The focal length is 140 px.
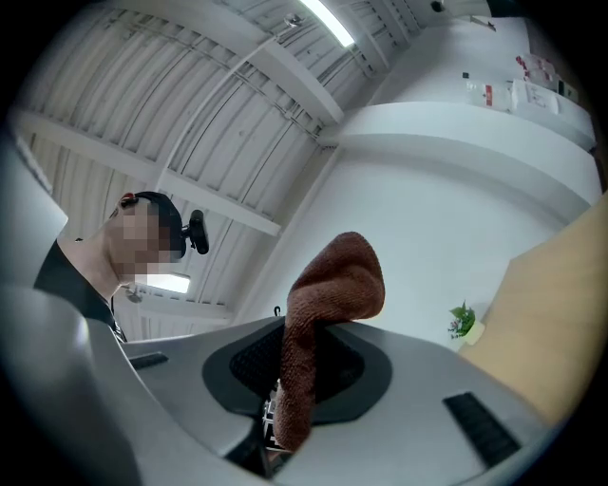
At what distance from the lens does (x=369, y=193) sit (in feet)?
4.052

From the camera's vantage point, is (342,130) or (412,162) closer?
(412,162)

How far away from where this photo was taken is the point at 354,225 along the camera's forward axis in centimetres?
125.1

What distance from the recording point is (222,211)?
129.9 cm

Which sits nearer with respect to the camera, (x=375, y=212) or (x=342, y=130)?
(x=375, y=212)

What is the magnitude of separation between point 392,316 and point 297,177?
1890 mm

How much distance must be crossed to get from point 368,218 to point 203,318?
256.9 centimetres

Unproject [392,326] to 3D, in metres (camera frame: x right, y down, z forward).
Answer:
(0.623, 0.580, 0.815)

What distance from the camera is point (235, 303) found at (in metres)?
2.086

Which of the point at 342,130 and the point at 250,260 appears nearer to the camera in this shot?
the point at 342,130

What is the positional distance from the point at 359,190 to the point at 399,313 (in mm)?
1131

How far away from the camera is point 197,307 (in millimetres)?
1824

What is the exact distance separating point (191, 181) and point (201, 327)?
2.478 meters

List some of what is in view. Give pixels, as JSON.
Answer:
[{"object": "cloth", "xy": [300, 344]}]

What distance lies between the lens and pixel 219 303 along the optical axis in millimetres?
2084

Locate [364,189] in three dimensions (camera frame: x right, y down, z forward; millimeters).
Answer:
(592, -520, 1275)

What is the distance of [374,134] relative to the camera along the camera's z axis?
107.0cm

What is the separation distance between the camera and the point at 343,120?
1.414 metres
